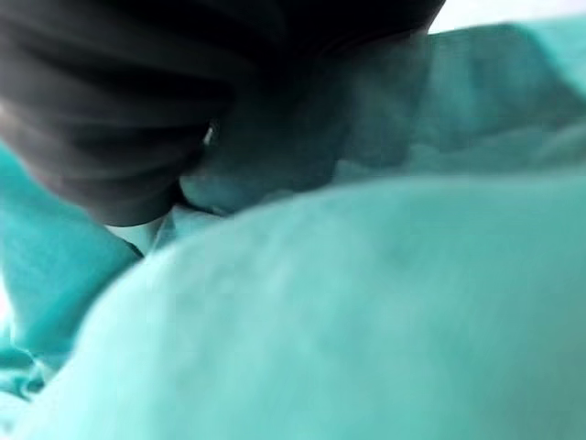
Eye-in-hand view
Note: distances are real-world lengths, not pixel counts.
1. how far between pixel (102,417) and pixel (478,236)
~137 millimeters
2. Estimate how far from the lens pixel (226,338) is.
I'd say 90 millimeters.
3. Could you estimate how far pixel (216,317) is from the camera?
The camera is 96 millimeters from pixel (216,317).
4. Tell me how far it is between pixel (366,368) and pixel (226,338).
Just about 42 millimeters.
5. I'd like the distance from the camera to pixel (464,186).
109 millimeters, roughly.
6. Estimate the camera's range to pixel (102,417).
I'd estimate 95 millimeters.
7. Checking: how far is pixel (236,323) from my camera right now?
Close to 95 millimeters.
